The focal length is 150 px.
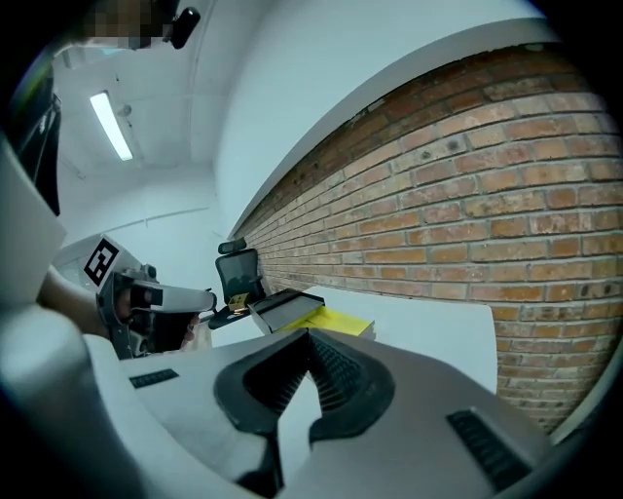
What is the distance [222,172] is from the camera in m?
1.73

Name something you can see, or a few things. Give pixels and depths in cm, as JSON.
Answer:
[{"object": "box", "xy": [281, 304], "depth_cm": 53.2}]

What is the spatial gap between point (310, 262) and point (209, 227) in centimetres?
244.6

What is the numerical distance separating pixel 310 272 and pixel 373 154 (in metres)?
0.69

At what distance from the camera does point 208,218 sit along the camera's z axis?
7.684 feet

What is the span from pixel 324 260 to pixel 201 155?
122.56 inches

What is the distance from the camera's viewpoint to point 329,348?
0.09 m

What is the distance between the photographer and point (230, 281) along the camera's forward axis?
147.1 centimetres

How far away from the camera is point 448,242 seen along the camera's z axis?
1.090 ft

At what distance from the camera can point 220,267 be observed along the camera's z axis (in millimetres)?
1481

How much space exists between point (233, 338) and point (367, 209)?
2.243ft

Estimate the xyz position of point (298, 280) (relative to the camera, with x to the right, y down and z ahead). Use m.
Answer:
(-0.105, 0.186, 1.030)

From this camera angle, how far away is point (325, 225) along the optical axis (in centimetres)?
70.4

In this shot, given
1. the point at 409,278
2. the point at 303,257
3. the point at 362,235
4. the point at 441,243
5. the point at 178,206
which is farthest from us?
the point at 178,206

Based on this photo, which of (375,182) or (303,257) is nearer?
(375,182)

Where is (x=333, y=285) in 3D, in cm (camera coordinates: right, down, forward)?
(10.6, 16.3, 75.8)

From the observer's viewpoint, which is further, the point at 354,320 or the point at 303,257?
the point at 303,257

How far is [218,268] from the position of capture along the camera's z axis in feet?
4.84
